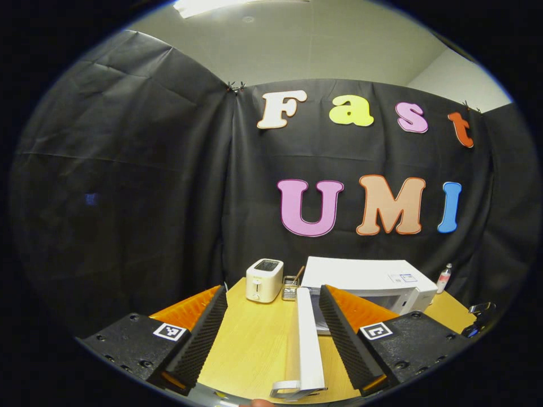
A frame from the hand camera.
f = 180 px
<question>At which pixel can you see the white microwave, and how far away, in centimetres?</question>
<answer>(365, 280), 40.5 centimetres</answer>
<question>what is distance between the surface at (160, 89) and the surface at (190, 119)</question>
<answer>about 23.5 centimetres</answer>
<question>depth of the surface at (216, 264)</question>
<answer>about 88.2 centimetres</answer>
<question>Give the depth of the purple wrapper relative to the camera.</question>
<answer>no purple wrapper in view</answer>
